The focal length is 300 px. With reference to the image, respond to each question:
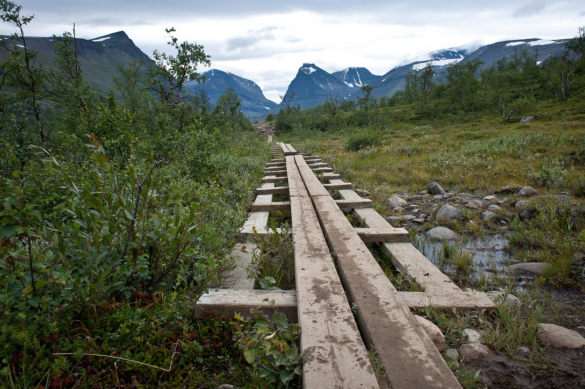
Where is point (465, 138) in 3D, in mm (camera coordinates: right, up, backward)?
(7783, 2514, -13458)

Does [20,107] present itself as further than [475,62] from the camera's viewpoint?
No

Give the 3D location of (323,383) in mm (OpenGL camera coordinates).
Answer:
(110, -678, -1113)

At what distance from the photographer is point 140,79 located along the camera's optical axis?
16217mm

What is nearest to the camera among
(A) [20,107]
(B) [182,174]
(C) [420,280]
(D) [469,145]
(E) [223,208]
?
(C) [420,280]

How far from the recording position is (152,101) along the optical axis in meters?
11.8

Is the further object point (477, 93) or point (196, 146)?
point (477, 93)

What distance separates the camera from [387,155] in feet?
30.4

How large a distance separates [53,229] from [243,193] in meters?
2.78

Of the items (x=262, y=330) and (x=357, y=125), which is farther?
(x=357, y=125)

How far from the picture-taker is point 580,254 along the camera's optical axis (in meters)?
2.43

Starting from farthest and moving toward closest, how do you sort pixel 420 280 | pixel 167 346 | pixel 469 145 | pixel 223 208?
pixel 469 145, pixel 223 208, pixel 420 280, pixel 167 346

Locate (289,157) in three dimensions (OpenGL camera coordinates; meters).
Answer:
(-0.08, 1.08, -8.80)

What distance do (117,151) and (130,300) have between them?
14.0 feet

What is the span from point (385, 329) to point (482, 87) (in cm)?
3744

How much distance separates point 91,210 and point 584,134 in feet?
44.6

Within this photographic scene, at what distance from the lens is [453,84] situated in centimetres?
3295

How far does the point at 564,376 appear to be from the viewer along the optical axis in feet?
4.28

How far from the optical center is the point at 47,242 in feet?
6.76

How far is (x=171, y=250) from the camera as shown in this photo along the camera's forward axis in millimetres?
1811

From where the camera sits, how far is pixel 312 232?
2609 millimetres

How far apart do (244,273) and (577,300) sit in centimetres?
221

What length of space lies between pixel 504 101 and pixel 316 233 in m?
30.1
